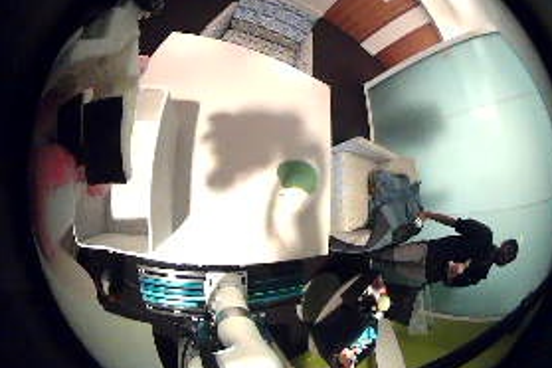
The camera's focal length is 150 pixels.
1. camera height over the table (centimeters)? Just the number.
45.0
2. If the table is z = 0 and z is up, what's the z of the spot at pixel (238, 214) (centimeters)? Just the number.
0.0
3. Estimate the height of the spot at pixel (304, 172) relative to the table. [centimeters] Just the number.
8.9
